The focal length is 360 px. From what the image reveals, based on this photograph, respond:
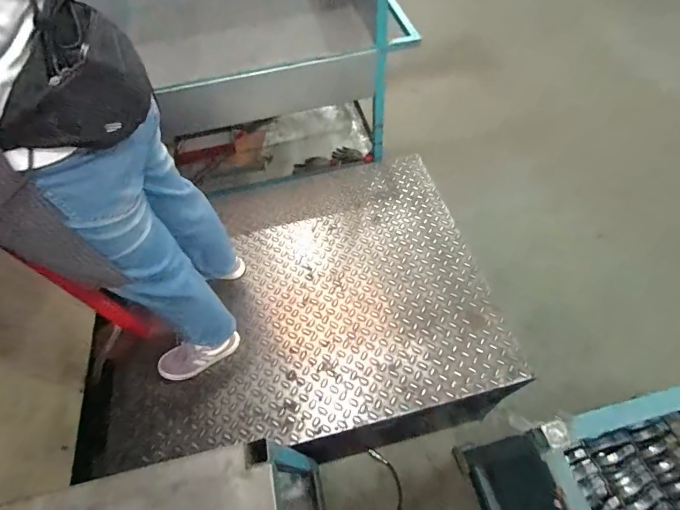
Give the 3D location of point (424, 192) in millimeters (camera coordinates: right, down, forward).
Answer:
(349, -258, 1511)

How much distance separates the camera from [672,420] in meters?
1.128

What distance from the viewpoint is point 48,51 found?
47.7 centimetres

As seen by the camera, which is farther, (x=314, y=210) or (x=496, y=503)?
(x=314, y=210)

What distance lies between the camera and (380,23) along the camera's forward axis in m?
1.264

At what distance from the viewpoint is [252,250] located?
1375mm

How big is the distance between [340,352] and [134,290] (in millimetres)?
625

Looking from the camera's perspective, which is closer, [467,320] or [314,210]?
[467,320]

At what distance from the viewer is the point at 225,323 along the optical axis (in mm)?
1059

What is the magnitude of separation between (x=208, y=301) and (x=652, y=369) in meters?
1.292

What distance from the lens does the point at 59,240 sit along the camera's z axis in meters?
0.608

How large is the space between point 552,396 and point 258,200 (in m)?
1.405

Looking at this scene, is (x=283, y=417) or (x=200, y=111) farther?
(x=200, y=111)

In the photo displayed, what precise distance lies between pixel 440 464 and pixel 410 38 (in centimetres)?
150.9

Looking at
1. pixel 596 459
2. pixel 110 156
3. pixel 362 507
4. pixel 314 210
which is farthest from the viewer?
pixel 314 210

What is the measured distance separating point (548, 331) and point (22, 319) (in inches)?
69.04

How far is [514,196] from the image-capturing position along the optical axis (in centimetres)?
170.4

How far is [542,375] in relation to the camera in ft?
4.805

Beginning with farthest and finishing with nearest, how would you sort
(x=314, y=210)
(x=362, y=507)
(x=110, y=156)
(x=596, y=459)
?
(x=314, y=210), (x=362, y=507), (x=596, y=459), (x=110, y=156)

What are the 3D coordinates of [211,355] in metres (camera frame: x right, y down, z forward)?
(-0.390, 0.304, 1.104)

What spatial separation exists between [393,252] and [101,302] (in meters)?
0.942

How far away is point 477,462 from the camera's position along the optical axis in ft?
3.676

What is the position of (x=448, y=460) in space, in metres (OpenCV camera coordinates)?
(0.367, 0.695, 1.236)
